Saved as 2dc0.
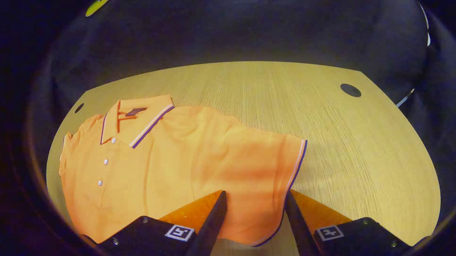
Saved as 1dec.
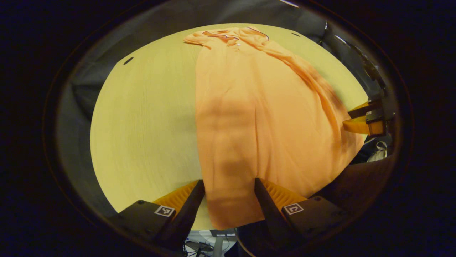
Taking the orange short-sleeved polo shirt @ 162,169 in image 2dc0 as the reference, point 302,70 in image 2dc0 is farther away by fifteen centimetres.
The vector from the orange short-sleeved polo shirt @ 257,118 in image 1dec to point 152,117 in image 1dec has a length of seventeen centimetres.
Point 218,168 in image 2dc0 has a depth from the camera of sixteen centimetres.
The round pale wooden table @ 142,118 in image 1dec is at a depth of sixteen centimetres.
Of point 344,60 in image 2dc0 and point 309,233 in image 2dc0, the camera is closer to point 309,233 in image 2dc0.
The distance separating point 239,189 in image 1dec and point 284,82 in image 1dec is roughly twenty-two centimetres.
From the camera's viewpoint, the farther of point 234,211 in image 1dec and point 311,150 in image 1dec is point 311,150 in image 1dec.
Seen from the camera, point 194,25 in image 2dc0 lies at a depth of thirty-one centimetres.
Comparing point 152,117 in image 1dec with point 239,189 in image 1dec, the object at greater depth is point 152,117 in image 1dec.
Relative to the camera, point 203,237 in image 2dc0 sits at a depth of seven centimetres.
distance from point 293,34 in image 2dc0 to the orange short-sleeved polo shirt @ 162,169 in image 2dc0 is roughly forty-three centimetres
